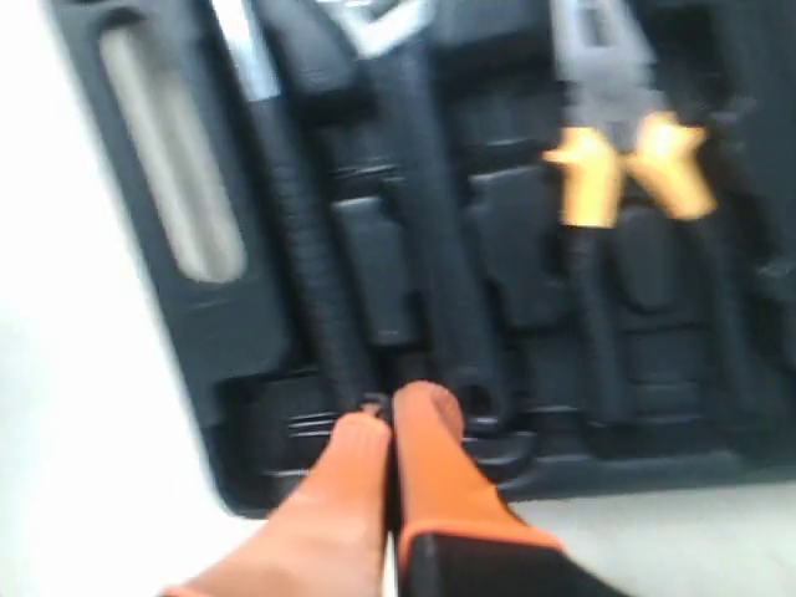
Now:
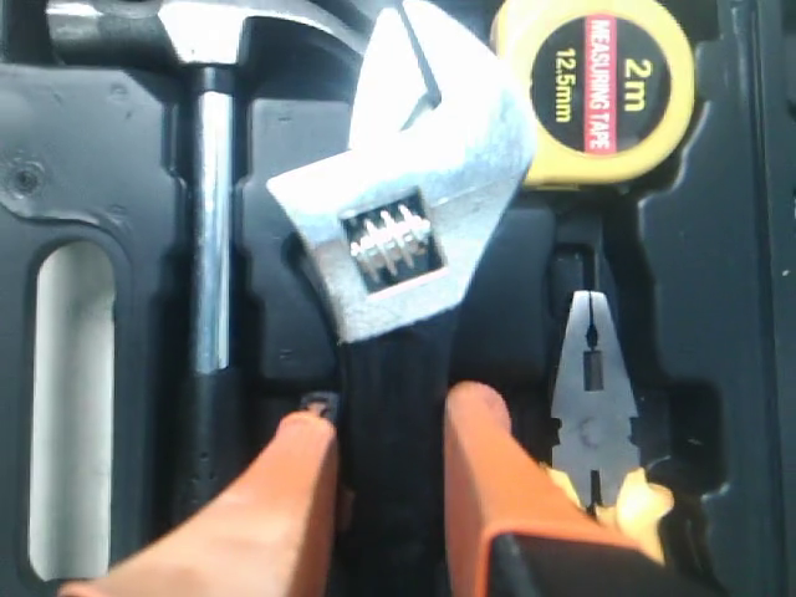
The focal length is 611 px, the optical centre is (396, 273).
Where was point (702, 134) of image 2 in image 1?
out of view
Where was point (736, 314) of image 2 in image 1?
out of view
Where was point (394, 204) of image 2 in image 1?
out of view
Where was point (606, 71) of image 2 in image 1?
out of view
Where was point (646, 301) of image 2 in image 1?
out of view
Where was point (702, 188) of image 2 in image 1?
out of view
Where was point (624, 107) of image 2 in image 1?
out of view
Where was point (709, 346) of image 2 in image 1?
out of view
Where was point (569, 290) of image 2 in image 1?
out of view
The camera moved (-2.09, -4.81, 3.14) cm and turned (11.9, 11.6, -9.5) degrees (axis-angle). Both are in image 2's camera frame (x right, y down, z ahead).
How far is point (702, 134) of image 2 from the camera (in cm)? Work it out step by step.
Same point in image 1: out of view, so can't triangulate
Depth ~ 17.9 cm
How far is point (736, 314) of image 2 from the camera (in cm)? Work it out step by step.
Same point in image 1: out of view, so can't triangulate
Depth ~ 17.6 cm
